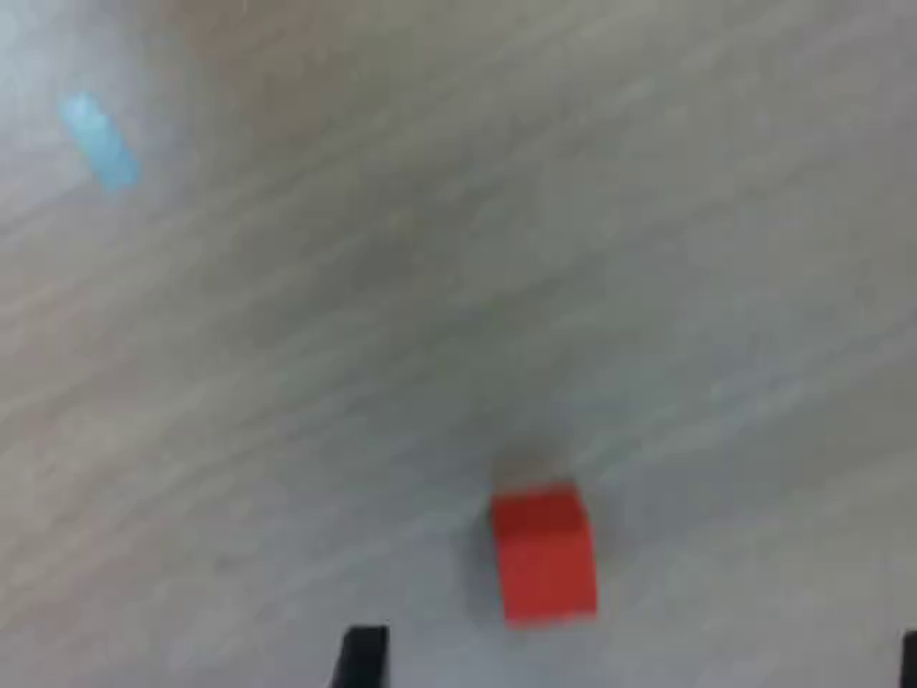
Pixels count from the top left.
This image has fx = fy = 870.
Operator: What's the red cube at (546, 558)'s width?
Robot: The width across the red cube at (546, 558) works out to 2.5 centimeters.
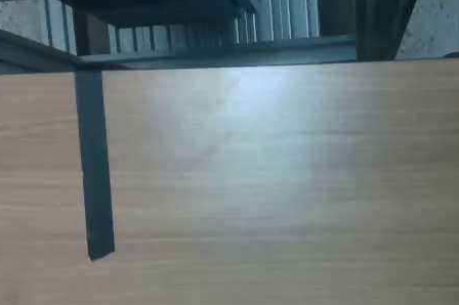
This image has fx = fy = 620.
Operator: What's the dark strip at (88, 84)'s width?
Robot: The width across the dark strip at (88, 84) works out to 2.2 centimeters.
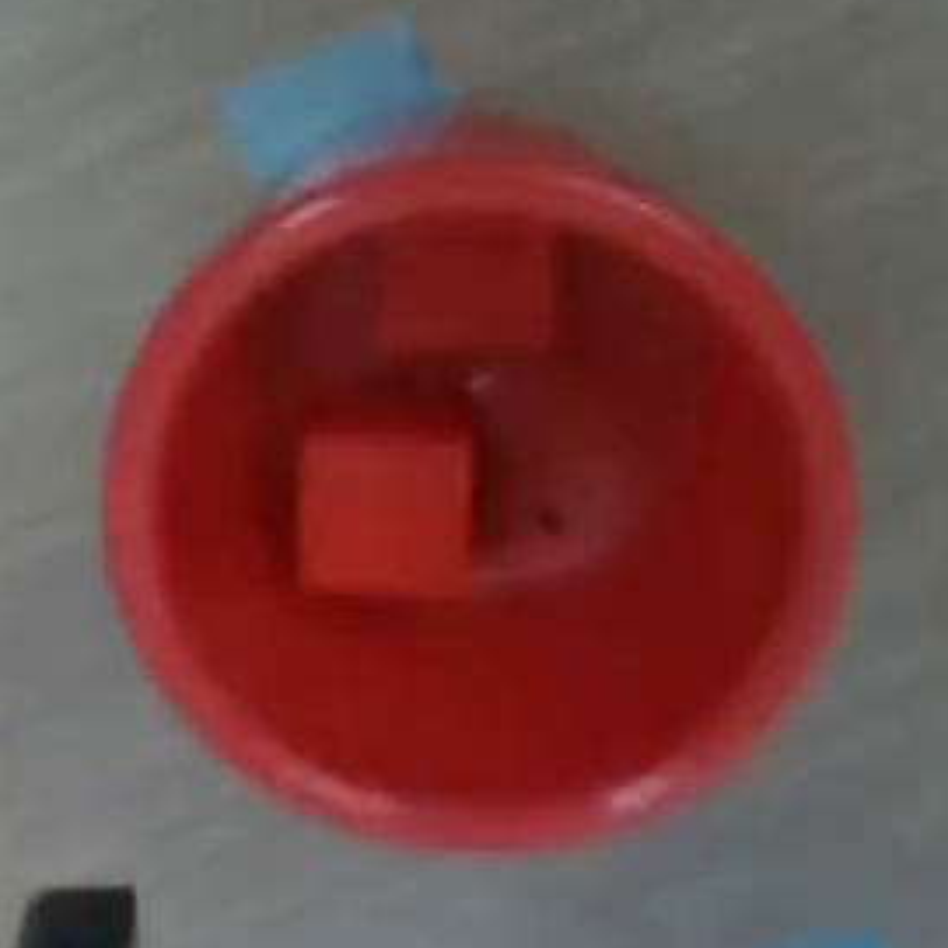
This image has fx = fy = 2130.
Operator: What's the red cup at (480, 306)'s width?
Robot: The width across the red cup at (480, 306) works out to 9.3 centimeters.
